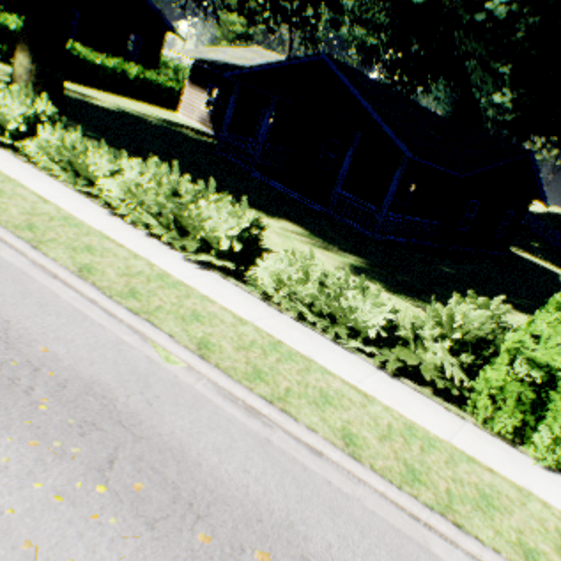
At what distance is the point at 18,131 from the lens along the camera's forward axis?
1544cm

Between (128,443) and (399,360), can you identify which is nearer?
(128,443)

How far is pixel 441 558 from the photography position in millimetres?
5942

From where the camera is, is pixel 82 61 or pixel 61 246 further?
pixel 82 61

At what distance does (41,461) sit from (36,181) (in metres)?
9.61

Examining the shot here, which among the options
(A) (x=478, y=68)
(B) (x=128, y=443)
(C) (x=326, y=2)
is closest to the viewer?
(B) (x=128, y=443)

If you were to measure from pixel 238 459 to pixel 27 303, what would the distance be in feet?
13.1

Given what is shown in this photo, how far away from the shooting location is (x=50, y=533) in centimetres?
481

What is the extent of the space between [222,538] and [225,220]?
7969mm

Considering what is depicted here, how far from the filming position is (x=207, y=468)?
6.22m

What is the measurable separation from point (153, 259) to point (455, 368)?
20.3 feet

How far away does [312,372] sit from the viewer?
908 cm

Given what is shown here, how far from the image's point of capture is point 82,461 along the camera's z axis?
5739mm

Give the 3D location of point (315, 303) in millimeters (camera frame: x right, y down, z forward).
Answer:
(733, 482, 10879)

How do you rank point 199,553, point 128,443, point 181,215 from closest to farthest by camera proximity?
1. point 199,553
2. point 128,443
3. point 181,215

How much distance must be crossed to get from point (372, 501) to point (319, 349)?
382cm

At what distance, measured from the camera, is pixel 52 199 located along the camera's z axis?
42.5 feet

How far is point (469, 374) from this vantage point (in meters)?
10.7

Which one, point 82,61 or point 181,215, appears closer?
point 181,215

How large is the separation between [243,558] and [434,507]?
2.69 m

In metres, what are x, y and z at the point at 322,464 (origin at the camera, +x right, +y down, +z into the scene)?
(0.56, 2.34, 6.96)

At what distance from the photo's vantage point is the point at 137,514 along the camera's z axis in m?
5.28

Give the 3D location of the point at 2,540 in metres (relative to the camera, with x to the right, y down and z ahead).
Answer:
(-2.16, 2.08, 4.62)
